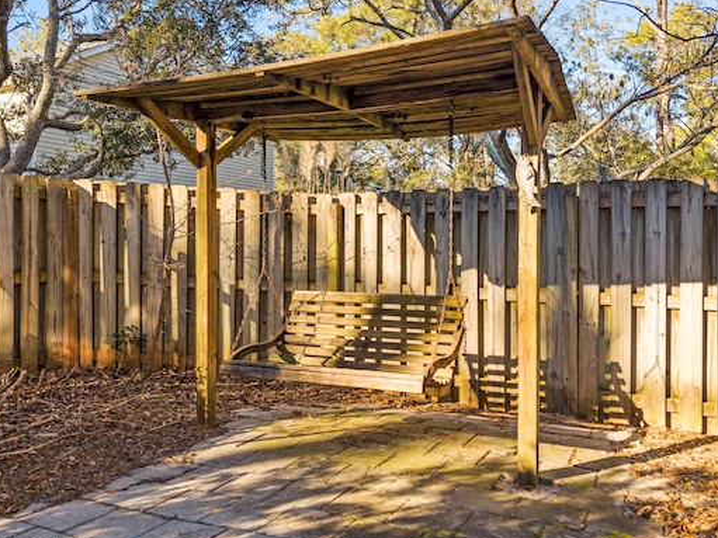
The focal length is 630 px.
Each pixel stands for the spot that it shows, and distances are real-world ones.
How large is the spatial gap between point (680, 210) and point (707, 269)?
42 centimetres

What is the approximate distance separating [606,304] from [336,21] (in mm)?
11786

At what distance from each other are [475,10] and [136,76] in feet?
25.9

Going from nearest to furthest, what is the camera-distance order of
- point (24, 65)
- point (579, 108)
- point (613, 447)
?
point (613, 447) → point (24, 65) → point (579, 108)

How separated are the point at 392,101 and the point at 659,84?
5.74 meters

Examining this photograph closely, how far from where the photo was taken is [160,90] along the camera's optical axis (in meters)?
3.73

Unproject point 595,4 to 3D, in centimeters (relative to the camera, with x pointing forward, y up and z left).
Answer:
(1191, 515, -460)

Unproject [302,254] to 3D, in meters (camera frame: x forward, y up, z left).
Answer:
(5.46, 0.12, 0.48)

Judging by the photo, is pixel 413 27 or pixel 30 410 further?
pixel 413 27

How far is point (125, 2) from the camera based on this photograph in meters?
9.05

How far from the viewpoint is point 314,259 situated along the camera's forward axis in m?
5.45

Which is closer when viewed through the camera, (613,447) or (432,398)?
(613,447)

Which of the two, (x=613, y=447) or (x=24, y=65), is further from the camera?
(x=24, y=65)

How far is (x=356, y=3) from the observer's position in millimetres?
12330

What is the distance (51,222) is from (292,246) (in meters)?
2.06

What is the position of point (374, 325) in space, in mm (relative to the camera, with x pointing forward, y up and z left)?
(4759, -420, -118)

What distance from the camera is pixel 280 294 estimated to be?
18.0ft

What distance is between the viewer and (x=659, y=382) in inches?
164

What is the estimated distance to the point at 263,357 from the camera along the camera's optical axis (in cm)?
553

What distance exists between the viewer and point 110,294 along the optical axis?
572cm

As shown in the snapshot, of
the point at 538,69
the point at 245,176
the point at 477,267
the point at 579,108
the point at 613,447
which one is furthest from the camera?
the point at 245,176

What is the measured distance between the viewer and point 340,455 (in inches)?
146

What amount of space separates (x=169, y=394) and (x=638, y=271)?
3616 mm
